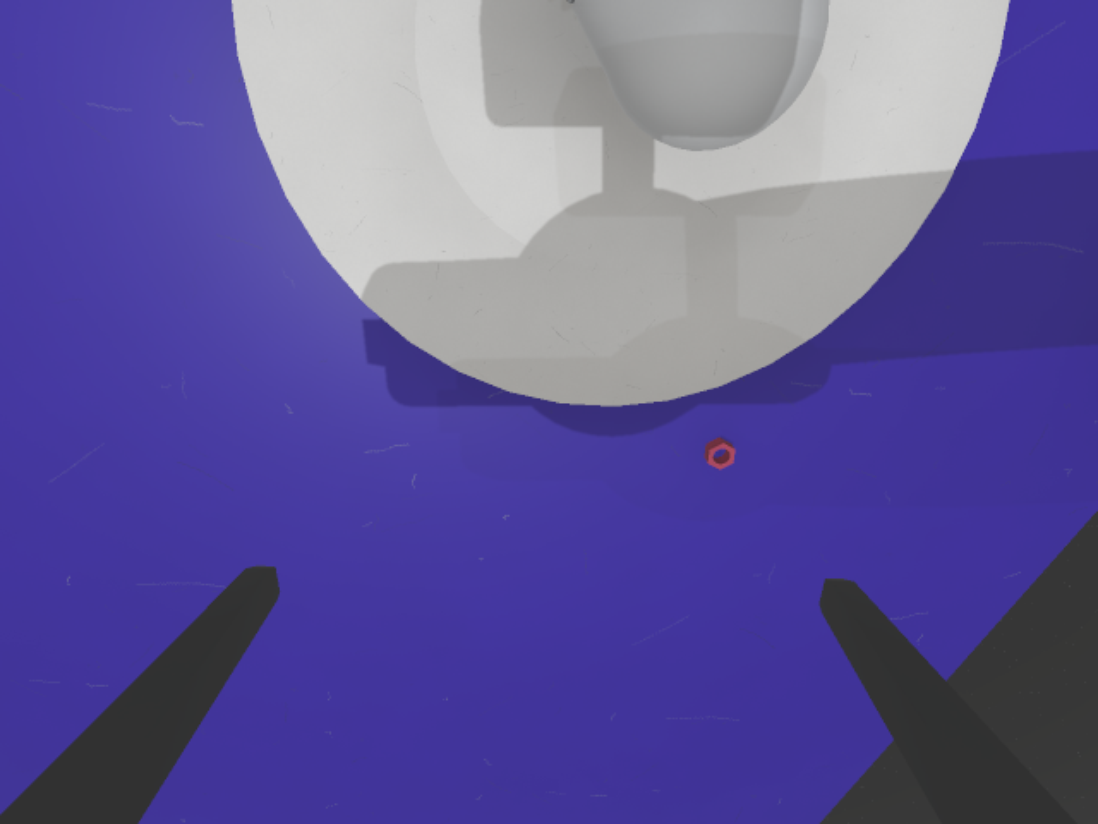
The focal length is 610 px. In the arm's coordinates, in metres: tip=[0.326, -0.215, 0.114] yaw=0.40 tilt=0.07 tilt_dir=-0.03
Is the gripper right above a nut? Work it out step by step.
Nut: at (724, 457)
Where the gripper would land: (534, 395)
Error right in the image ≈ 0.072 m
Error up in the image ≈ -0.030 m
Image right, in the arm's axes = (cos(yaw), sin(yaw)) = (cos(0.40), sin(0.40)) = (0.921, 0.389)
Image up, in the arm's axes = (-sin(yaw), cos(yaw)) = (-0.389, 0.921)
Move = error right × image right + error up × image up = 0.072 × (0.921, 0.389) + (-0.030) × (-0.389, 0.921) = (0.078, 0.000) m
Goal = tip + move = (0.326, -0.215) + (0.078, 0.000) = (0.404, -0.215) m
Length of the move = √(0.078² + 0.000²) = 0.078 m
Lined up (within 0.02 m)? 0.078 ≥ 0.02, so no
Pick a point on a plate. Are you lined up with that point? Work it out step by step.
Plate: at (589, 215)
Where the gripper would land: (534, 395)
Error right in the image ≈ 0.016 m
Error up in the image ≈ 0.056 m
Image right, in the arm's axes = (cos(yaw), sin(yaw)) = (cos(0.40), sin(0.40)) = (0.921, 0.389)
Image up, in the arm's axes = (-sin(yaw), cos(yaw)) = (-0.389, 0.921)
Move = error right × image right + error up × image up = 0.016 × (0.921, 0.389) + 0.056 × (-0.389, 0.921) = (-0.007, 0.058) m
Goal = tip + move = (0.326, -0.215) + (-0.007, 0.058) = (0.319, -0.157) m
Length of the move = √((-0.007)² + 0.058²) = 0.058 m
Lined up (within 0.02 m)? 0.058 ≥ 0.02, so no
